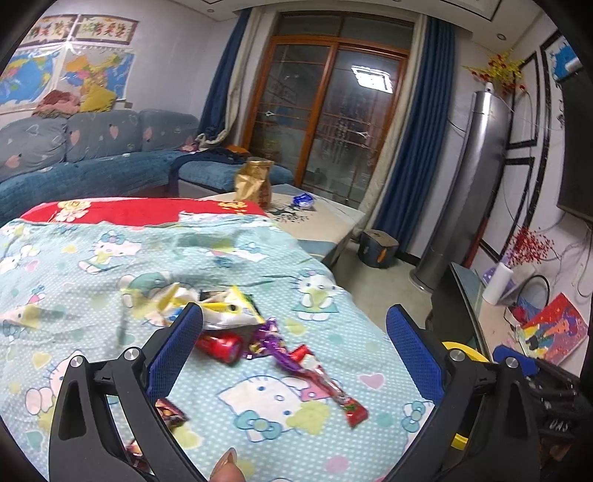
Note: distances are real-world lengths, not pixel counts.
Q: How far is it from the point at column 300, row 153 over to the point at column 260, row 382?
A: about 100.0 inches
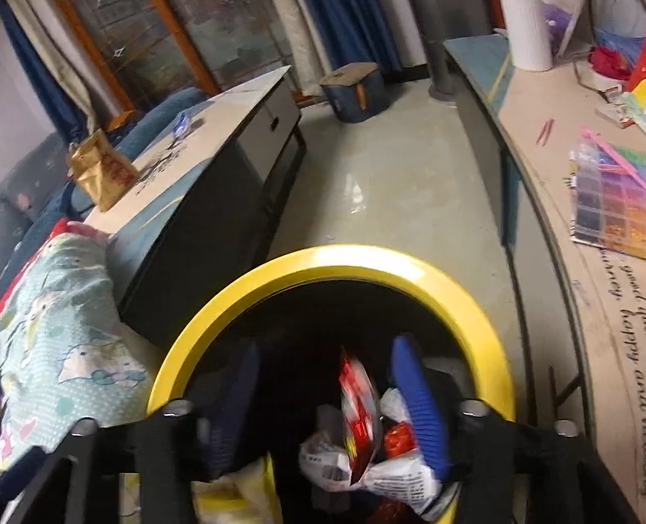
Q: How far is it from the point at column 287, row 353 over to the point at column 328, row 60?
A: about 69.9 inches
